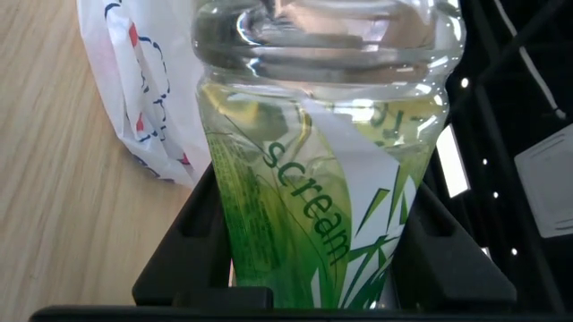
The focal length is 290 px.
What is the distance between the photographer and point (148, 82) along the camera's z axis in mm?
185

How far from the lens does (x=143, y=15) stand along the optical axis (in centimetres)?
17.9

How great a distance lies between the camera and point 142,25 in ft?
0.59

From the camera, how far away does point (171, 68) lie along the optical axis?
214mm

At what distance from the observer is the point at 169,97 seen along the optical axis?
210 millimetres

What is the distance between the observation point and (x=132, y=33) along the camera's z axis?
170 mm
